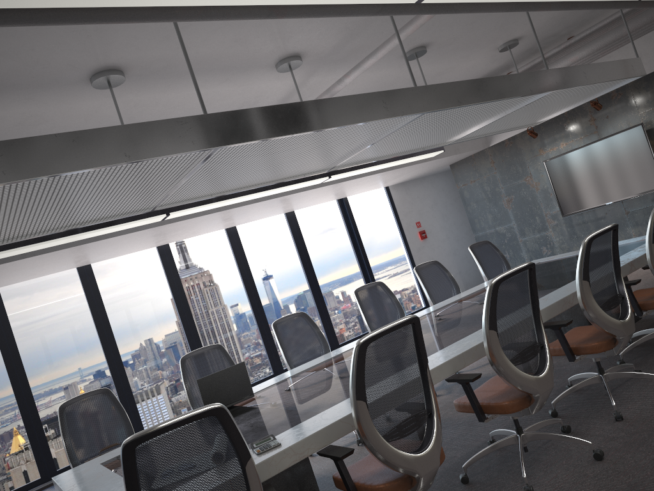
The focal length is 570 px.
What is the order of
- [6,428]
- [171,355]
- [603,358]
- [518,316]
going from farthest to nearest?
[171,355] → [6,428] → [603,358] → [518,316]

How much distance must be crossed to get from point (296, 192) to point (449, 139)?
251 cm

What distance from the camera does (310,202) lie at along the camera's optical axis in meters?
9.23

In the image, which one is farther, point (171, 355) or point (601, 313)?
point (171, 355)

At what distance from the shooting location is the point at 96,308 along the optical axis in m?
7.81

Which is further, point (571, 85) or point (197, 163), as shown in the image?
point (571, 85)

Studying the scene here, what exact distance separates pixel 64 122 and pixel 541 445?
4.41m

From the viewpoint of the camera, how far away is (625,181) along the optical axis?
8.07 meters

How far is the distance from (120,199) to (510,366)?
254 cm

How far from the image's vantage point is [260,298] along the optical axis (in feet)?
30.1

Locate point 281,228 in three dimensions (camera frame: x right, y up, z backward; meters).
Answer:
(-0.77, 0.29, -9.65)

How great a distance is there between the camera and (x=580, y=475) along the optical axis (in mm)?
3042

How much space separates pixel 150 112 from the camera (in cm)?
522

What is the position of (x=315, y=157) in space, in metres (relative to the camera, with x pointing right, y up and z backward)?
(-0.09, 0.68, -4.36)

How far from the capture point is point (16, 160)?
8.26 ft

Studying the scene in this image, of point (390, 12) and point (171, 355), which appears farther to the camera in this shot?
point (171, 355)

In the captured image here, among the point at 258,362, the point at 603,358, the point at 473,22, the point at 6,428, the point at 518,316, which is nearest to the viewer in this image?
the point at 518,316

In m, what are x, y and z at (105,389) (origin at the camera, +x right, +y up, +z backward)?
(-1.73, -1.13, -4.43)

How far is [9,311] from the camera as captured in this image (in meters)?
7.27

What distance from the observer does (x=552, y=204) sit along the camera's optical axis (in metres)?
9.24

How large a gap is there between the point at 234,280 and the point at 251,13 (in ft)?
21.3

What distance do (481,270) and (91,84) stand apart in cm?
465

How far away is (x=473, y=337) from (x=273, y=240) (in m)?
6.16
